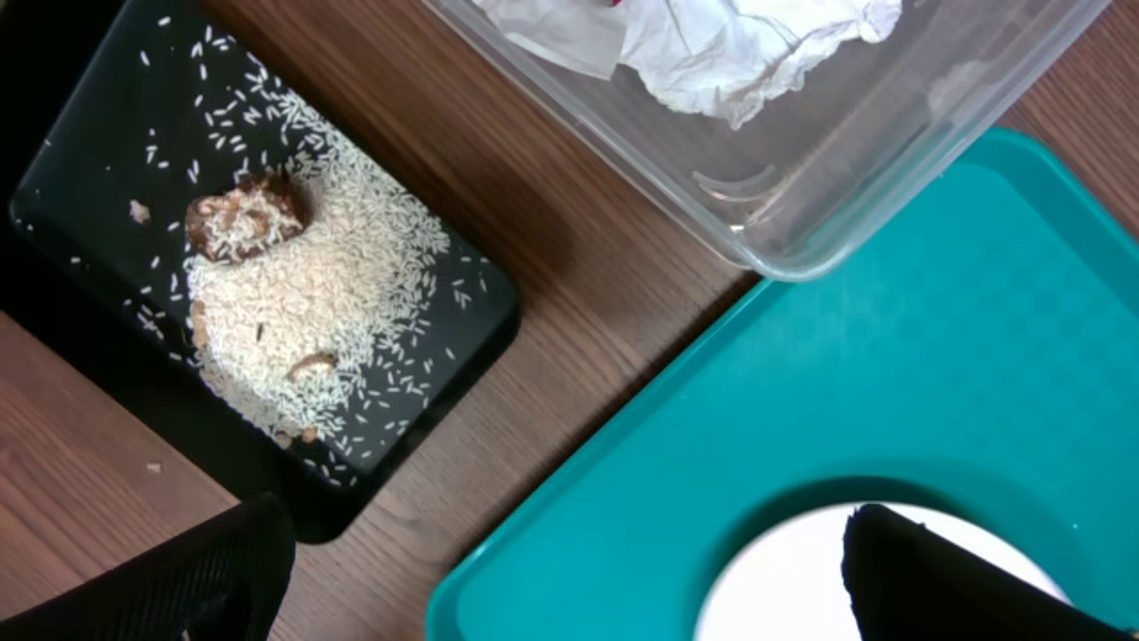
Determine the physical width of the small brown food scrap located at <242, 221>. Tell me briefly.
Something like 31 millimetres.
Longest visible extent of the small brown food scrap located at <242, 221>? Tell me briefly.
My estimate is 62 millimetres.
